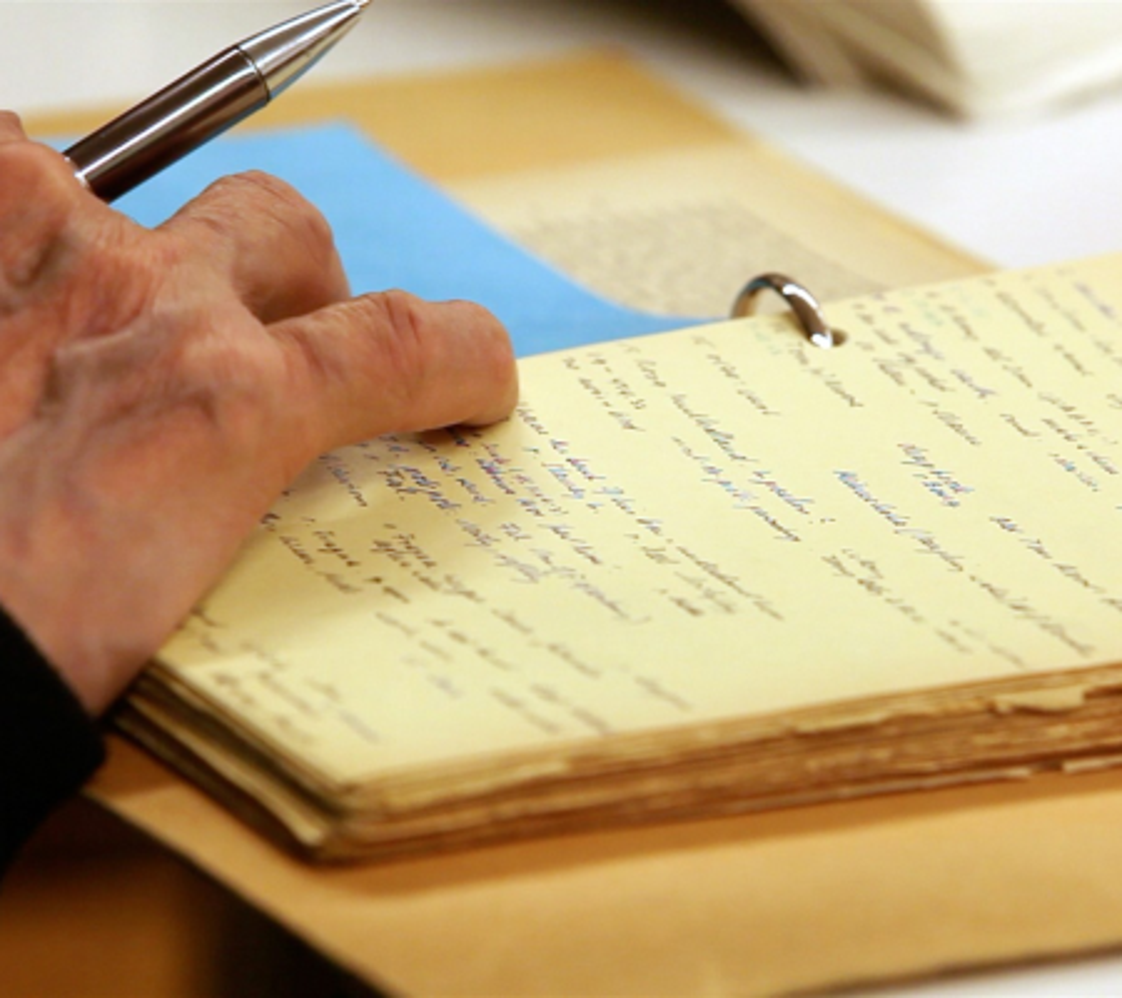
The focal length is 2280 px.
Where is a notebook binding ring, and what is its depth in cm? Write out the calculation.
Location: (794, 303)
Opposite edges: (744, 285), (841, 335)
Size in pixels = √((841 - 744)² + (335 - 285)²) = 109 px
Physical size ≈ 2.6 cm
Distance = focal length × physical size / size in pixels = 2280 × 2.6 / 109 = 54.4 cm
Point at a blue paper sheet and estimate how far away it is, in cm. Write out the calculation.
Location: (402, 235)
Opposite edges: (198, 150), (681, 325)
Size in pixels = √((681 - 198)² + (325 - 150)²) = 514 px
Physical size ≈ 15.8 cm
Distance = focal length × physical size / size in pixels = 2280 × 15.8 / 514 = 70.1 cm
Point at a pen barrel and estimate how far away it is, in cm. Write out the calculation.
Location: (168, 125)
Opposite edges: (81, 178), (255, 71)
Size in pixels = √((255 - 81)² + (178 - 71)²) = 204 px
Physical size ≈ 4.8 cm
Distance = focal length × physical size / size in pixels = 2280 × 4.8 / 204 = 53.6 cm
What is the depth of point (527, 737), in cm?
42.3
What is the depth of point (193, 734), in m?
0.44
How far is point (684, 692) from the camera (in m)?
0.43
